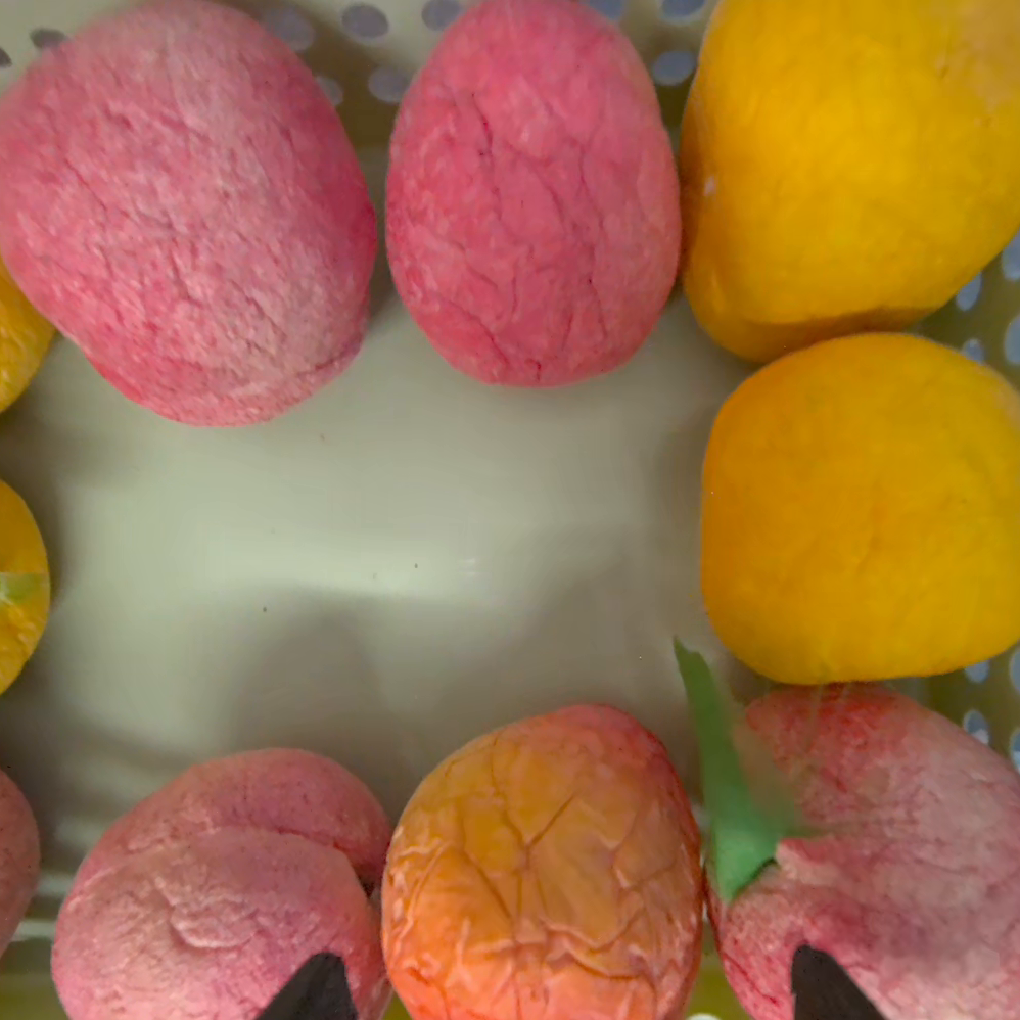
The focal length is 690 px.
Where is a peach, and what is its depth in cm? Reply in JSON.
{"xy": [545, 896], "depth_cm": 11.7}
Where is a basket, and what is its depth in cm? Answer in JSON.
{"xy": [402, 568], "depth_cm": 16.8}
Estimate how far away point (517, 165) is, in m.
0.113
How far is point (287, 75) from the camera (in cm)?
11.7
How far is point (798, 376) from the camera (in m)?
0.118
